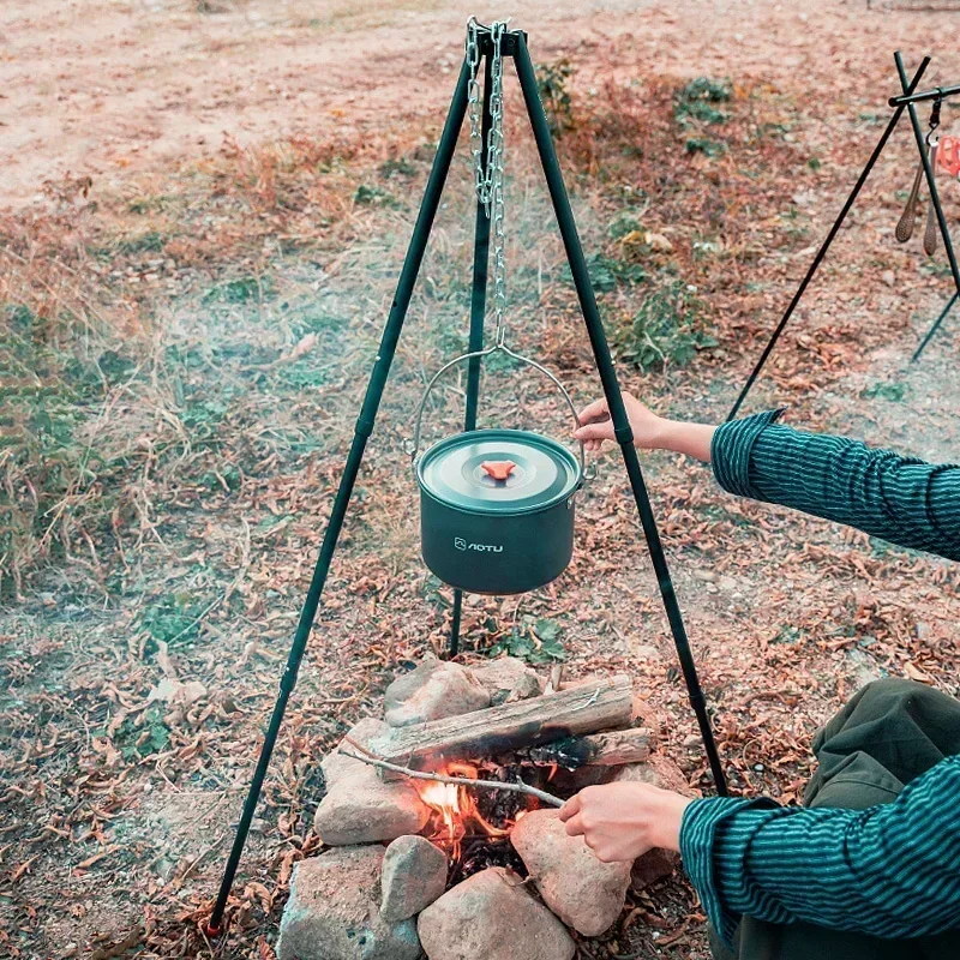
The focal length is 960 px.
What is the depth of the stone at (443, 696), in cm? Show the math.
Endpoints: (383, 714), (488, 690)
Physical span ≈ 32.2 cm
Span in the image = √((488 - 383)² + (714 - 690)²) = 108 px
Distance = focal length · physical span / span in the image = 960 · 32.2 / 108 = 286.2 cm
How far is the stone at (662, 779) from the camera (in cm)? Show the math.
Endpoints: (649, 758), (668, 876)
Physical span ≈ 33.5 cm
Span in the image = √((668 - 649)² + (876 - 758)²) = 120 px
Distance = focal length · physical span / span in the image = 960 · 33.5 / 120 = 268.0 cm
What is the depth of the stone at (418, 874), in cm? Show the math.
Endpoints: (405, 835), (404, 920)
Physical span ≈ 21.3 cm
Span in the image = √((405 - 404)² + (920 - 835)²) = 85 px
Distance = focal length · physical span / span in the image = 960 · 21.3 / 85 = 240.6 cm
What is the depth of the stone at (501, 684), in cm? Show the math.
Endpoints: (470, 665), (541, 692)
Physical span ≈ 24.0 cm
Span in the image = √((541 - 470)² + (692 - 665)²) = 76 px
Distance = focal length · physical span / span in the image = 960 · 24.0 / 76 = 303.2 cm
